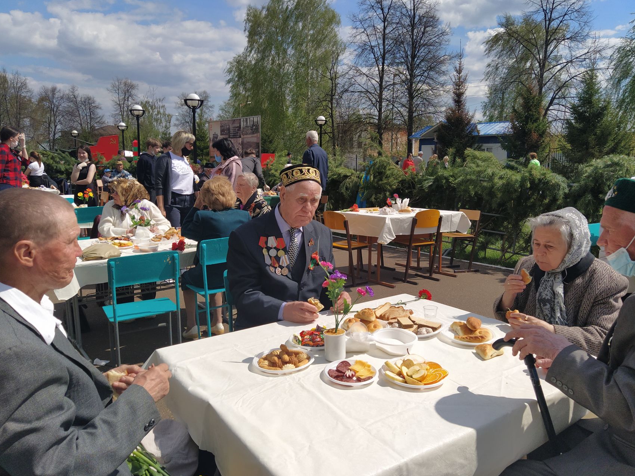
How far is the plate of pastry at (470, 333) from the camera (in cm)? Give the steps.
Opposite edges: (447, 340), (489, 328)
True size ≈ 21.0 cm
Size in pixels = sqrt((489 - 447)^2 + (340 - 328)^2) = 44 px
Focal length ≈ 450 px
Distance = focal length * true size / size in pixels = 450 * 21.0 / 44 = 214.8 cm
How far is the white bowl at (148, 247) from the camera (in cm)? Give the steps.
Opposite edges: (138, 247), (158, 245)
True size ≈ 20.8 cm
Size in pixels = sqrt((158 - 138)^2 + (247 - 245)^2) = 20 px
Distance = focal length * true size / size in pixels = 450 * 20.8 / 20 = 468.0 cm
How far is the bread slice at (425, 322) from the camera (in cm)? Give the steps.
Opposite edges: (409, 317), (441, 325)
True size ≈ 16.4 cm
Size in pixels = sqrt((441 - 409)^2 + (325 - 317)^2) = 33 px
Distance = focal length * true size / size in pixels = 450 * 16.4 / 33 = 223.6 cm
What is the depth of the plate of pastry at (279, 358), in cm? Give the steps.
Opposite edges: (254, 369), (308, 352)
True size ≈ 22.6 cm
Size in pixels = sqrt((308 - 254)^2 + (369 - 352)^2) = 57 px
Distance = focal length * true size / size in pixels = 450 * 22.6 / 57 = 178.4 cm
